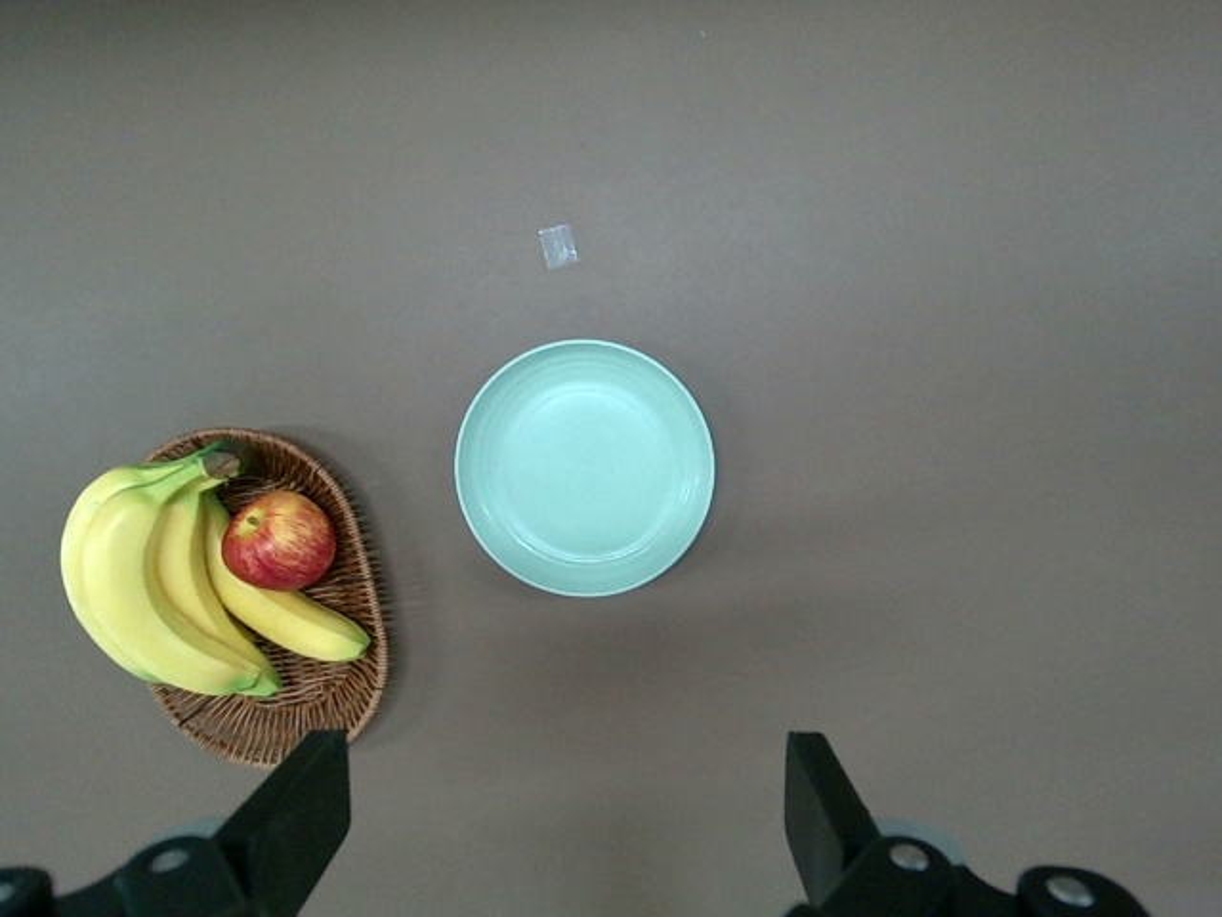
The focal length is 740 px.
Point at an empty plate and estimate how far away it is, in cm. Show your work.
Pixel: (583, 467)
Edge pixels: (455, 469), (715, 469)
Size in the image = 715 - 455 = 260 px
Actual size ≈ 20.0 cm
Depth = focal length · actual size / size in the image = 740 · 20.0 / 260 = 56.9 cm
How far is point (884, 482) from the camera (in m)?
0.58
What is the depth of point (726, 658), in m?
0.60
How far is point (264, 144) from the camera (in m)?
0.57
